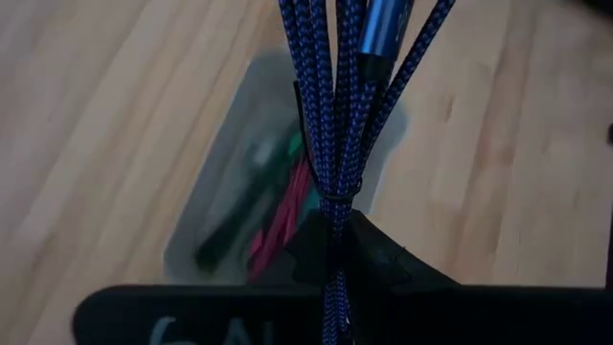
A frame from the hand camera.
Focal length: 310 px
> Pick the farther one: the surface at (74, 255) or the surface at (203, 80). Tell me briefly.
Looks like the surface at (203, 80).
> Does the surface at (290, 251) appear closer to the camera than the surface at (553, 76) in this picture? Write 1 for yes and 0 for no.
1
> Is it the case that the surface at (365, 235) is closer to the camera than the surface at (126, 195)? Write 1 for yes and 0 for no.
1
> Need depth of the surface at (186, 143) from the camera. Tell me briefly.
Its depth is about 288 mm.
